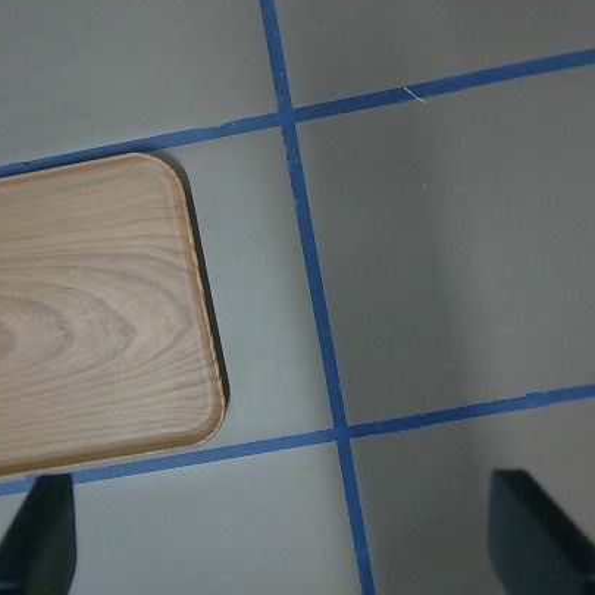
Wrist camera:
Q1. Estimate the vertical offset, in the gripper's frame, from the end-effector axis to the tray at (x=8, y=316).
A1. down: 3.7 cm

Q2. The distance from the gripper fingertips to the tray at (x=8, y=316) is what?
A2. 39.5 cm

